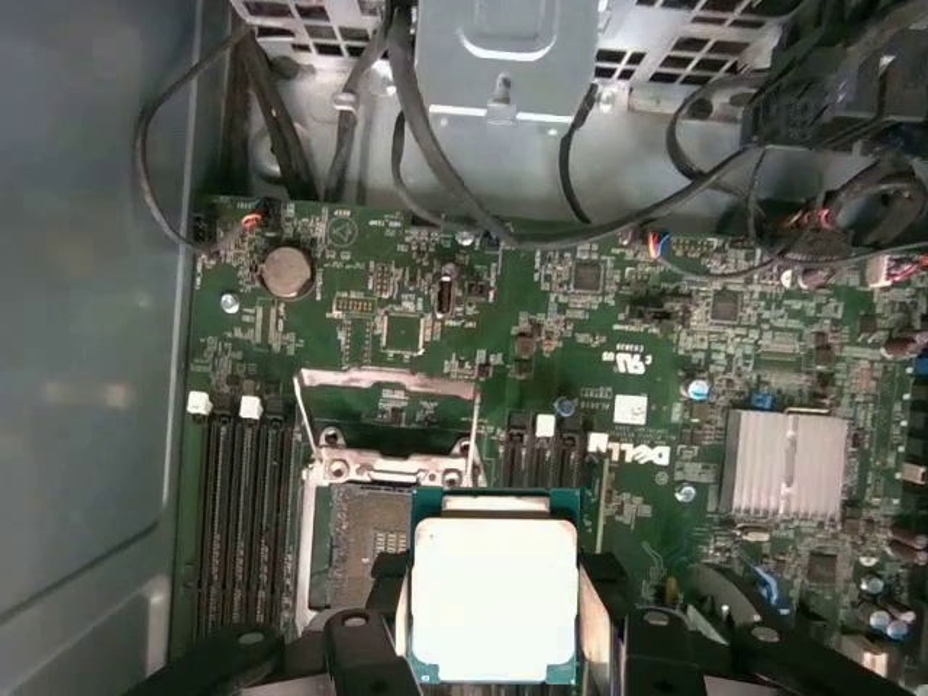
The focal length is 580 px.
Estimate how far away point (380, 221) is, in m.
0.238
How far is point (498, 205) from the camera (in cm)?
25.0
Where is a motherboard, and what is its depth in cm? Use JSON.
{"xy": [619, 380], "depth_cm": 24.0}
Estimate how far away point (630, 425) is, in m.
0.240
